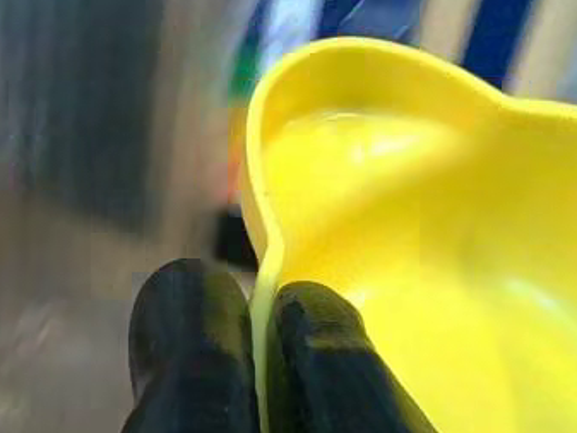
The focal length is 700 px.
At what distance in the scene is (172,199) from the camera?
0.252 m

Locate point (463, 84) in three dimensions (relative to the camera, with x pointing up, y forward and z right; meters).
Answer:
(0.027, 0.147, 0.035)

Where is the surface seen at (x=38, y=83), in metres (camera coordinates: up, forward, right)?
(0.041, 0.206, -0.076)

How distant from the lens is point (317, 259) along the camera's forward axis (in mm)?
147

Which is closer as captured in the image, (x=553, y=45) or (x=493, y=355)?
(x=493, y=355)

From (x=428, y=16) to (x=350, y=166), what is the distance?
0.107 m

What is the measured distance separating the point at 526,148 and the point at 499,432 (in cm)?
6.0

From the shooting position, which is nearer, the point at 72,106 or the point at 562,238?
the point at 562,238

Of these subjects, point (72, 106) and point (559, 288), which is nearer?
point (559, 288)

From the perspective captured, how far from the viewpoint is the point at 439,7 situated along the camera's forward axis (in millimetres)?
234

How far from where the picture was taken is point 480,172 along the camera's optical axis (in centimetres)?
15.7

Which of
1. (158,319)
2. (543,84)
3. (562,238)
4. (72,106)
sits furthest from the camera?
(543,84)

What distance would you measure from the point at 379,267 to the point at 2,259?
0.145 m

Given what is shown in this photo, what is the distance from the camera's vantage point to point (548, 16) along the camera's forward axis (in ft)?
0.744

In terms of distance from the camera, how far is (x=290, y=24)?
9.88 inches

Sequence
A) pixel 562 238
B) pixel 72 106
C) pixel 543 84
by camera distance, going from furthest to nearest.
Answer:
pixel 543 84, pixel 72 106, pixel 562 238

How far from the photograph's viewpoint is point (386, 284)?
0.157 meters

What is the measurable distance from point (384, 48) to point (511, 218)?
0.160 ft

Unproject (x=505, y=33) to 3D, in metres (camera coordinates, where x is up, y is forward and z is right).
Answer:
(0.057, 0.230, 0.068)

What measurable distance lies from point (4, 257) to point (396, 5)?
0.523 ft

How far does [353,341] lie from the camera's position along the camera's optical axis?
0.254 feet

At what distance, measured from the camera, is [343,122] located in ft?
0.497

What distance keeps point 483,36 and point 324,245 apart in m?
0.119
